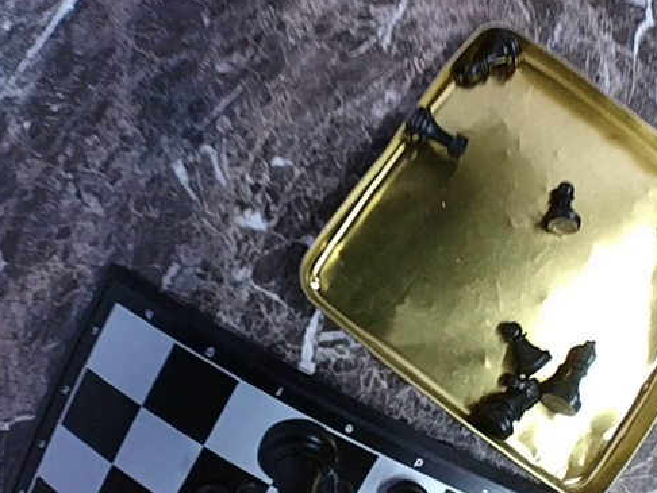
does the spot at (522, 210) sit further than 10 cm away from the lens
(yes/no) Yes.
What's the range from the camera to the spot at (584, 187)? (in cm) Approximately 20.4 cm.
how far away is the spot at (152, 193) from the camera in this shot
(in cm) Approximately 21.4 cm.
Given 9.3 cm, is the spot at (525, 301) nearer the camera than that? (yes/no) No.
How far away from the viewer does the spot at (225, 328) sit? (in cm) Approximately 19.9 cm.
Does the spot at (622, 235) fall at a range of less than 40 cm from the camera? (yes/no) Yes.
